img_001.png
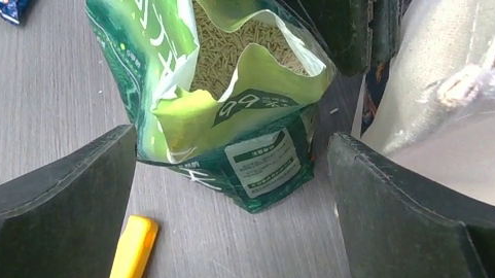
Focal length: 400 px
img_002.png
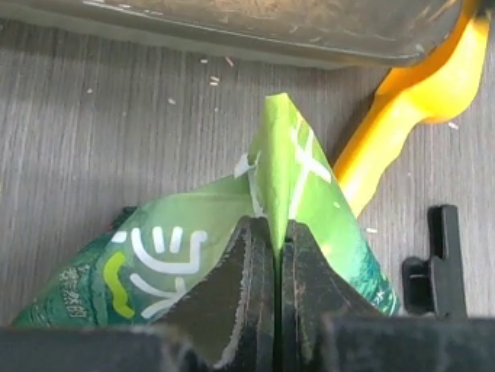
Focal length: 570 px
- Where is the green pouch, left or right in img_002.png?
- Left
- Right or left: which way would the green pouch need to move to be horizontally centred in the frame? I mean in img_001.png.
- Right
